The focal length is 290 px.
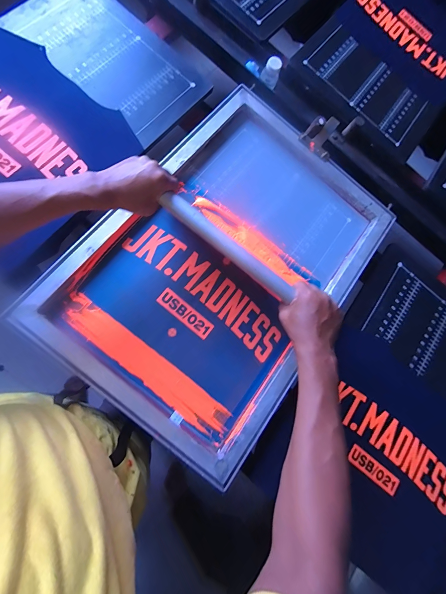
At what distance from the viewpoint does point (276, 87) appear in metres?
0.635

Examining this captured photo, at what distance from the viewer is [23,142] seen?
0.503m

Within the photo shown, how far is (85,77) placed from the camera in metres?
0.543

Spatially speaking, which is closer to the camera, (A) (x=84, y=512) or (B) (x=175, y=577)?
(A) (x=84, y=512)

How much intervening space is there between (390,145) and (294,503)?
2.608 feet

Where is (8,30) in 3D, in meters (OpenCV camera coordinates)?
(-0.436, -0.541, 0.514)

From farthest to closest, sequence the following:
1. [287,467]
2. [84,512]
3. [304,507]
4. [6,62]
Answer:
[6,62], [287,467], [304,507], [84,512]

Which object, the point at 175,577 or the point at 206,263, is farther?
the point at 175,577

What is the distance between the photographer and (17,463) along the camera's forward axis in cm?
27.9

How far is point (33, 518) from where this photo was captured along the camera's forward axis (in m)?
0.239

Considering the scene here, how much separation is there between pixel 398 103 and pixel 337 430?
82.8 cm

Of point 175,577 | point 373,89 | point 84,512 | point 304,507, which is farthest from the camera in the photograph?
point 175,577

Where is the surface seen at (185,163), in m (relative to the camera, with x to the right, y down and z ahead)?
(-0.080, -0.283, 0.575)

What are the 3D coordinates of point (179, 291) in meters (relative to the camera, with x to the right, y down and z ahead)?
(-0.086, -0.014, 0.552)

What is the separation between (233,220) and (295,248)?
0.146 metres

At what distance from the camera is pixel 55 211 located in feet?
1.164

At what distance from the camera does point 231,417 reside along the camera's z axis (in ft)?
1.802

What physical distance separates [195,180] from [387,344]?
0.540 m

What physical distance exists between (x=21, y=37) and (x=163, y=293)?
0.584 meters

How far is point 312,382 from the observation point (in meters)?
0.393

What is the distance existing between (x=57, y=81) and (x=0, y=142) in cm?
17.4

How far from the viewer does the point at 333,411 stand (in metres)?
0.379

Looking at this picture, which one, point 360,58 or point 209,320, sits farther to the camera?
point 360,58
